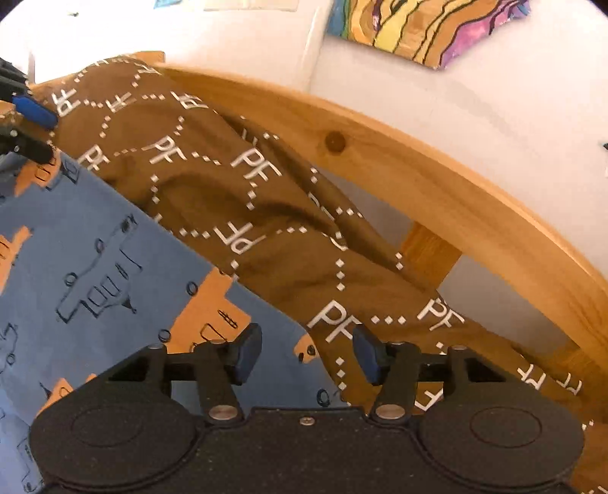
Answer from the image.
the point at x=417, y=132 distance from viewpoint (centimeters):
23.0
the point at x=526, y=215 camera depth (centimeters):
15.0
the point at x=445, y=223 camera depth (centimeters):
19.2
estimated 3D distance, the point at x=445, y=223 to the point at x=286, y=98 (centimeters):
17.0
the point at x=379, y=99 ↔ the point at x=526, y=215 distance (centimeters):
17.2
depth reading for the point at x=374, y=136 (centimeters):
19.5
the point at x=379, y=99/the point at x=179, y=149 farther from lens:
point at x=379, y=99
3D dist the point at x=374, y=136 to the point at x=179, y=149 (centimeters):
15.2
